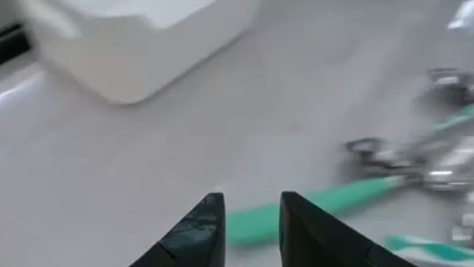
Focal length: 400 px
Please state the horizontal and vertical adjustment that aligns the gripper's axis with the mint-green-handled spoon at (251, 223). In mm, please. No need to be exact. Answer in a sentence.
Before approaching the mint-green-handled spoon at (251, 223), the arm must first move 14 millimetres right and 66 millimetres down.
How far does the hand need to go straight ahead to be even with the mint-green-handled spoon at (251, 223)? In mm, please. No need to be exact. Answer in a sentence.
The fingertips would draw even with the mint-green-handled spoon at (251, 223) after a forward move of 106 millimetres.
